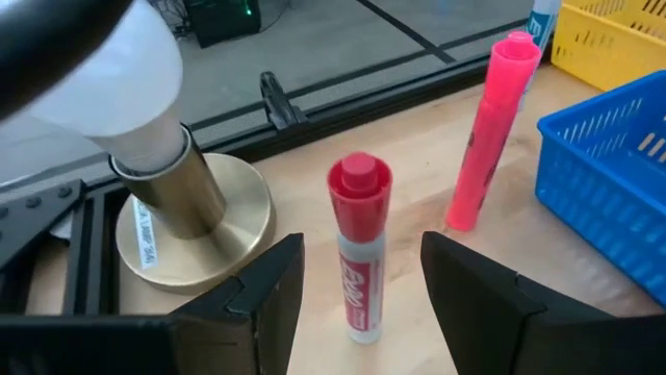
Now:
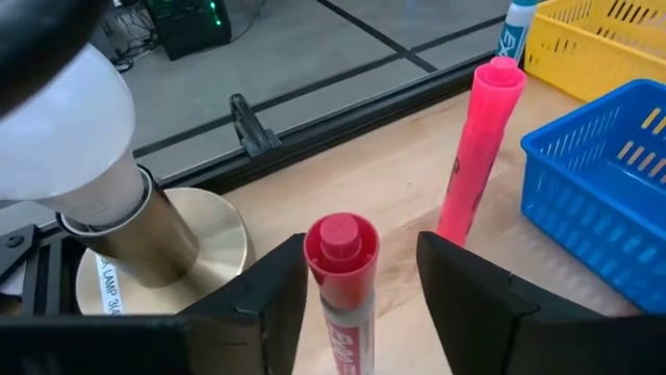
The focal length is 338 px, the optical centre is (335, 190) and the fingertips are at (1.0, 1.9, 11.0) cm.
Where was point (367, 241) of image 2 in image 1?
[382, 175]
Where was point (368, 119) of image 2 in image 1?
[391, 102]
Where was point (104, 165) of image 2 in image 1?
[152, 114]
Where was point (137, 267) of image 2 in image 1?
[171, 217]
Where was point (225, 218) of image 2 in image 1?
[252, 184]
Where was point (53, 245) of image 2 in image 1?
[97, 198]
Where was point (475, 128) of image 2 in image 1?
[490, 101]
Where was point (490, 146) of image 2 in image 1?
[504, 118]
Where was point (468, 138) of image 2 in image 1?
[483, 110]
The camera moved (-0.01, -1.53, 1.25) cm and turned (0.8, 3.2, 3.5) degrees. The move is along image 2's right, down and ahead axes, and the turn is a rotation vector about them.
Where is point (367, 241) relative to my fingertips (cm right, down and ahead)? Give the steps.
Match in image 1: (382, 175)
Lens distortion: small
Without the rotation = (382, 175) rotated by (-0.8, -3.2, -3.5) degrees = (362, 178)
Parallax in y = 178 - 241 = -63 px
Pixels from centre = 178 - 190 = -12 px
Depth = (focal length * move down - pixels from centre * move ahead) / parallax = (338 * (-1.53) - (-12) * 1.25) / (-63) = (-517.14 - (-15)) / (-63) = -502.14 / (-63) = 8.0 cm
Right of the camera = (x - centre x) * depth / focal length = (367 - 335) * 8.0 / 338 = 0.8 cm
Down from the camera = (y - centre y) * depth / focal length = (241 - 190) * 8.0 / 338 = 1.2 cm
From the fingertips = (right, down, depth) - fingertips = (0.8, 1.2, 8.0) - (1.0, 1.9, 11.0) = (-0.2, -0.7, -3.0) cm
Between the fingers? maybe
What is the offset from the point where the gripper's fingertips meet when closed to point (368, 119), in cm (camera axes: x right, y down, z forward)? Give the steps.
Match in image 1: (391, 102)
Lens distortion: small
Without the rotation = (391, 102) rotated by (-0.8, -3.2, -3.5) degrees = (366, 105)
Parallax in y = 105 - 119 = -14 px
Pixels from centre = 105 - 190 = -85 px
Depth = (focal length * move down - pixels from centre * move ahead) / parallax = (338 * (-1.53) - (-85) * 1.25) / (-14) = (-517.14 - (-106.25)) / (-14) = -410.89 / (-14) = 29.3 cm
Right of the camera = (x - centre x) * depth / focal length = (368 - 335) * 29.3 / 338 = 2.9 cm
Down from the camera = (y - centre y) * depth / focal length = (119 - 190) * 29.3 / 338 = -6.2 cm
From the fingertips = (right, down, depth) - fingertips = (2.9, -6.2, 29.3) - (1.0, 1.9, 11.0) = (1.9, -8.1, 18.3) cm
Between the fingers? no
